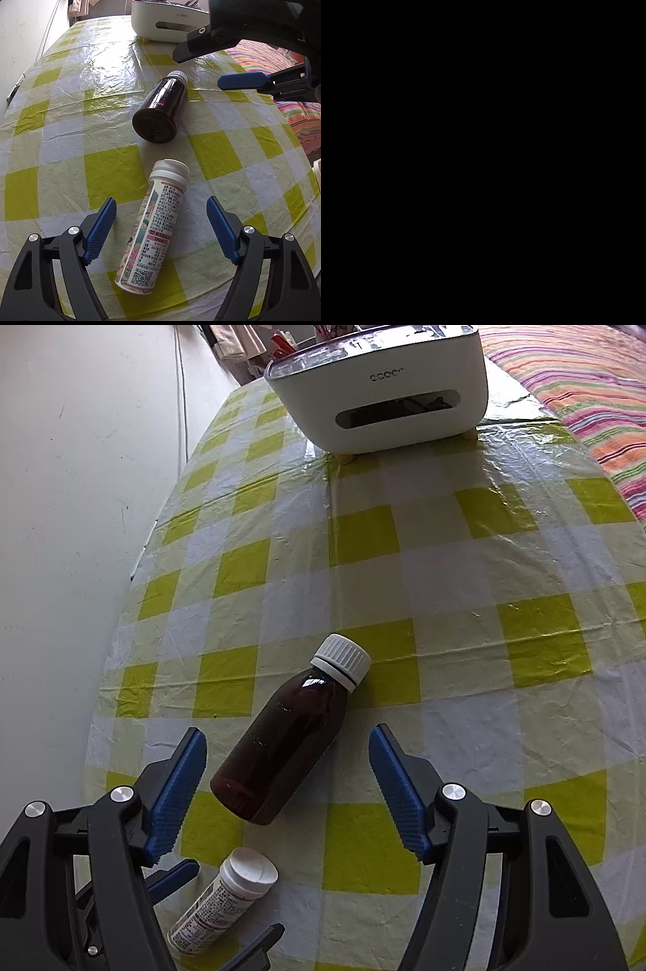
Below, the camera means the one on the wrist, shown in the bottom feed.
The width across the brown bottle at (284, 742) works out to 42mm.
Of the pair the white organiser box at (384, 394) and the white tube at (223, 904), the one farther out is the white organiser box.
The range from the camera to the brown bottle at (284, 742) is 160mm.
